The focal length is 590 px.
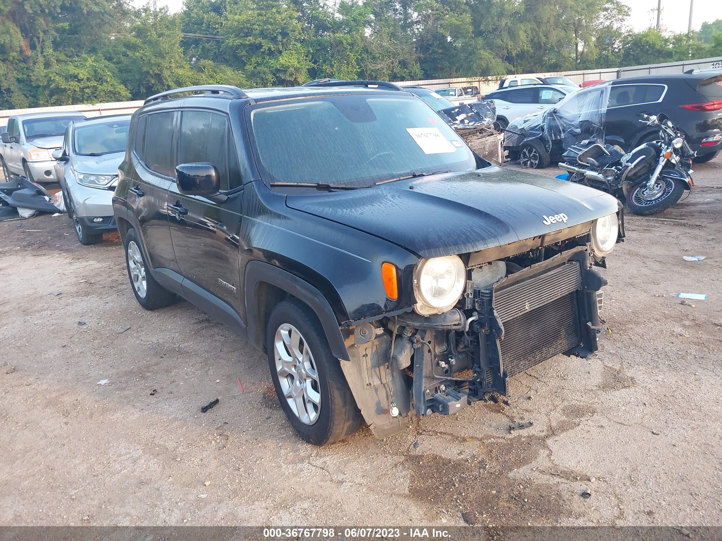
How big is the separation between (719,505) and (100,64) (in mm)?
39569

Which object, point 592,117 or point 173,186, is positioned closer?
point 173,186

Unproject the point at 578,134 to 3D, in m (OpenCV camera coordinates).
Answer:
(4.23, -2.64, 11.38)

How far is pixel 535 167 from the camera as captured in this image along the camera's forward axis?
40.3ft

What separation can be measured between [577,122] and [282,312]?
32.8 ft

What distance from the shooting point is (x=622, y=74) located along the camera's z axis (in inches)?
1499

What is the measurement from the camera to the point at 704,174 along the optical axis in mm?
10719

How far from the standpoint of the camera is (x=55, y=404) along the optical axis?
4.21 m

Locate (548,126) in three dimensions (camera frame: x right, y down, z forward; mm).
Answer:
(3813, -2929, 11938)

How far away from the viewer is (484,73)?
42.1 m

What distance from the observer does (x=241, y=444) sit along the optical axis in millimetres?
3512

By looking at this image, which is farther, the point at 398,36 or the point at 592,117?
the point at 398,36

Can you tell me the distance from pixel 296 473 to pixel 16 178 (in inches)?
456

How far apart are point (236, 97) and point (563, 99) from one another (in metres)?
9.99

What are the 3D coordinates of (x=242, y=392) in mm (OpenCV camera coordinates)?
(-837, 861, 4148)

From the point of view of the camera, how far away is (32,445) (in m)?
3.71

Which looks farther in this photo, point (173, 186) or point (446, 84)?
point (446, 84)

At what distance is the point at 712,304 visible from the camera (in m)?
4.96

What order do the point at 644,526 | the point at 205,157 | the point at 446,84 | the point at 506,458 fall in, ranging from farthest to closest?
the point at 446,84 > the point at 205,157 > the point at 506,458 > the point at 644,526

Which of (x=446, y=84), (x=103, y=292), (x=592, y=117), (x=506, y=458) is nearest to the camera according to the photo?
(x=506, y=458)

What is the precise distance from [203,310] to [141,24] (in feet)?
125

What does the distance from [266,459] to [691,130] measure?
395 inches

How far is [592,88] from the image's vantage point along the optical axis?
11430mm
